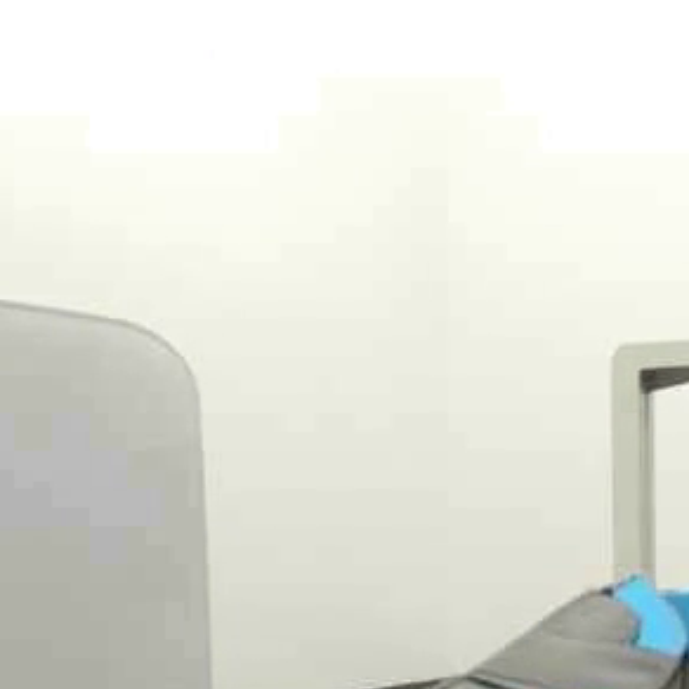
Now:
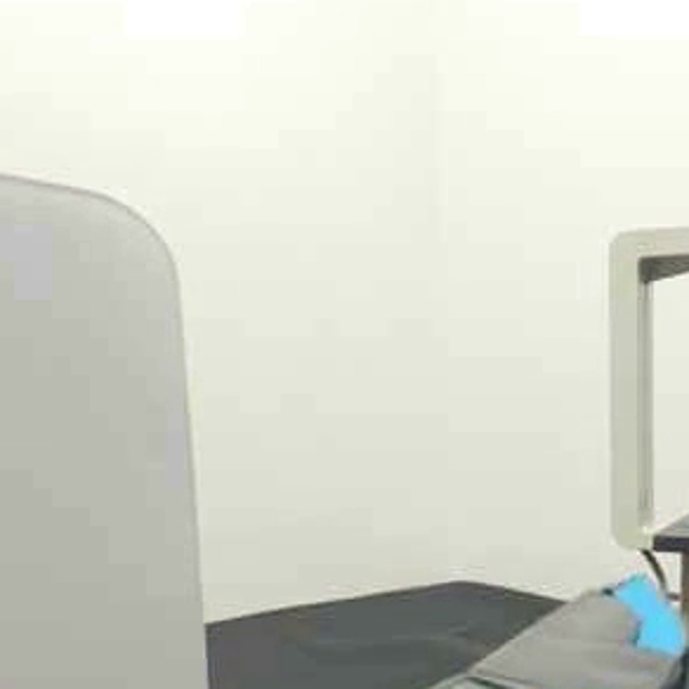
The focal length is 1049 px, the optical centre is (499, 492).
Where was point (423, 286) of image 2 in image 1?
[429, 385]
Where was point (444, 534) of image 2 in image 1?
[448, 629]
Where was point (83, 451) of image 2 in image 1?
[103, 565]
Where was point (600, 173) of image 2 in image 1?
[602, 281]
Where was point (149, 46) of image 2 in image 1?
[171, 161]
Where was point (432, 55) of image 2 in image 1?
[441, 168]
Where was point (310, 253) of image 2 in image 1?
[320, 354]
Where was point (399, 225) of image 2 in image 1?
[407, 327]
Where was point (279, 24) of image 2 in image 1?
[295, 141]
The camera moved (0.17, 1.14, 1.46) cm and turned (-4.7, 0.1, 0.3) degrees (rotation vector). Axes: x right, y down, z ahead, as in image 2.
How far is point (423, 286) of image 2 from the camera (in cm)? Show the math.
Same point in image 1: (429, 385)
Lens distortion: small
Without the rotation = (429, 385) rotated by (4.7, -0.1, -0.3) degrees = (426, 297)
Parallax in y = 297 − 286 = 11 px
Pixels from centre = 297 − 492 = -195 px
Depth = (focal length × move down − pixels from centre × move ahead) ÷ parallax = (1049 × 1.14 − (-195) × 1.46) ÷ 11 = (1195.86 − (-284.7)) ÷ 11 = 1480.56 ÷ 11 = 134.6 cm
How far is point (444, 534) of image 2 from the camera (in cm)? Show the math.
Same point in image 1: (448, 629)
Lens distortion: small
Without the rotation = (448, 629) rotated by (4.7, -0.1, -0.3) degrees = (447, 542)
Parallax in y = 542 − 534 = 8 px, too small to triangulate
Estimated depth ≈ 140.6 cm
